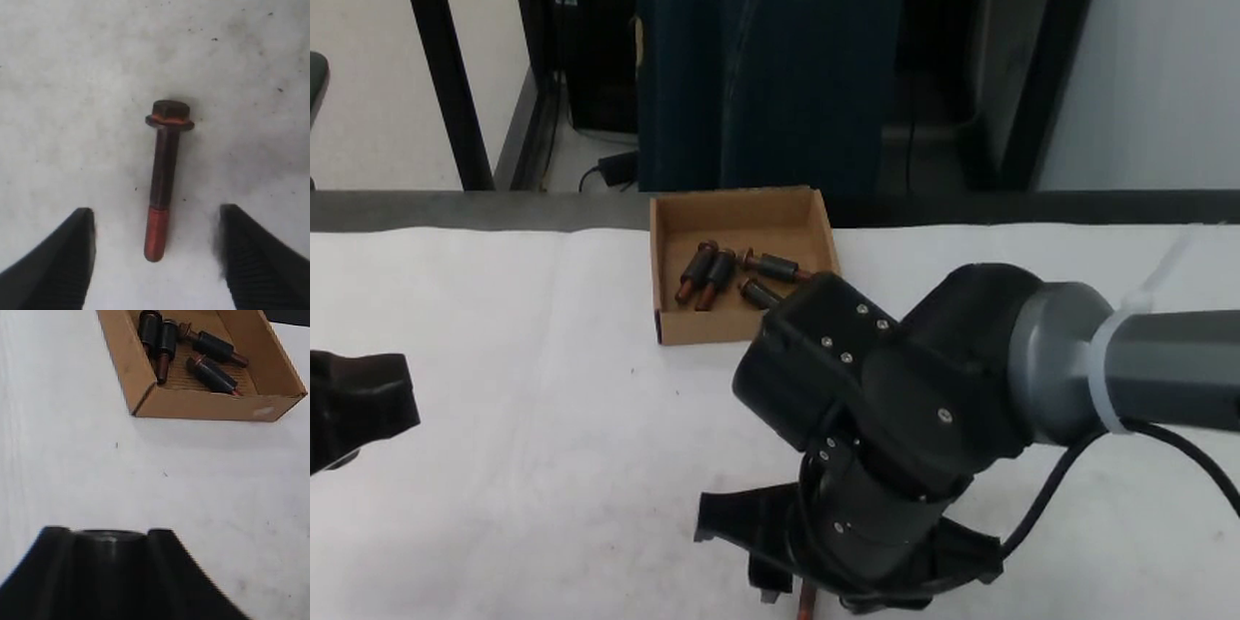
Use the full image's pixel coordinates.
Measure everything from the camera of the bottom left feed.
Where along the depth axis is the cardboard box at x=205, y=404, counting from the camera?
40.6 cm.
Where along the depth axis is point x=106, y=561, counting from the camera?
11.0 cm.
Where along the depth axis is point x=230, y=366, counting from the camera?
48.7 cm.
